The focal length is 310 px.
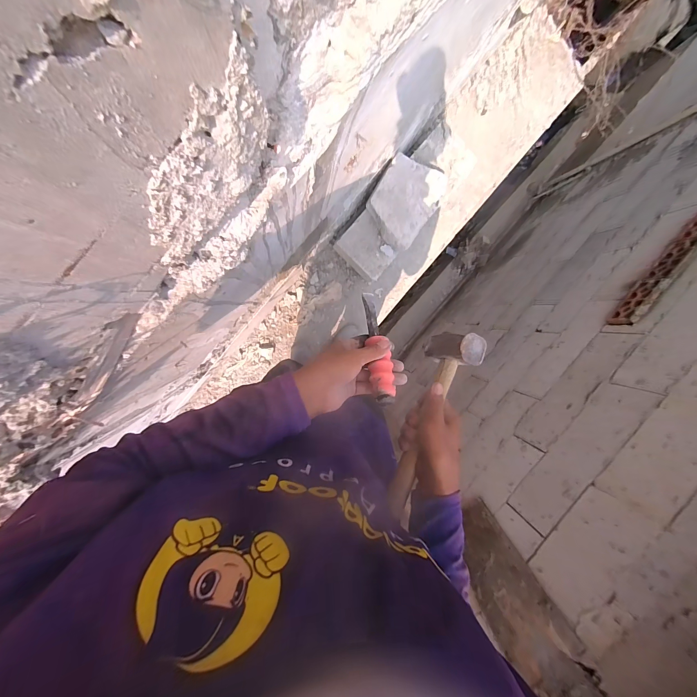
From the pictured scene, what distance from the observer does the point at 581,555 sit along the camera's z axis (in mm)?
828

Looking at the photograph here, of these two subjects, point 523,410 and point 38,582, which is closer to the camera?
point 38,582

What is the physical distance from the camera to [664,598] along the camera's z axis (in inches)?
26.38

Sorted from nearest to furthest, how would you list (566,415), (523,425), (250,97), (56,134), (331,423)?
(56,134) → (250,97) → (331,423) → (566,415) → (523,425)

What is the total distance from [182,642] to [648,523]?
1.09 m

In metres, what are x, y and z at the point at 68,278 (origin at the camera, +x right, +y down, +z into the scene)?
(-0.167, -0.042, 0.182)

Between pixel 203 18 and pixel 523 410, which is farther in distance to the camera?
pixel 523 410

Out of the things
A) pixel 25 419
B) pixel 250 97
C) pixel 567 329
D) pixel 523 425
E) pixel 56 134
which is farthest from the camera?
pixel 567 329

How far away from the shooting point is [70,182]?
142mm

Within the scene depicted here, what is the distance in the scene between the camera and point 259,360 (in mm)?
1239

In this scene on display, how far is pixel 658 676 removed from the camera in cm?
60.9

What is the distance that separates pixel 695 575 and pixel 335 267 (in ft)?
4.20

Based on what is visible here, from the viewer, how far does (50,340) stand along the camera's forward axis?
0.21 meters

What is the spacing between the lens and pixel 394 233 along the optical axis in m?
1.01

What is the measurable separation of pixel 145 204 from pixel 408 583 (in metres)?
0.32

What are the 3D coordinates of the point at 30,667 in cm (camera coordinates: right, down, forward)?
(-11.7, 11.7, 11.2)

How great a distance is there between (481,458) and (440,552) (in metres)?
1.10

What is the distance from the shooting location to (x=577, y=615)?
0.76 m

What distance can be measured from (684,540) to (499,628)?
1.695ft

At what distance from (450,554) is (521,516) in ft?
2.84

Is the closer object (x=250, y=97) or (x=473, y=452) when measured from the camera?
(x=250, y=97)

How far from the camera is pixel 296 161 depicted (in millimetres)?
344

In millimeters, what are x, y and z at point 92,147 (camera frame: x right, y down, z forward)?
(-117, -92, 140)
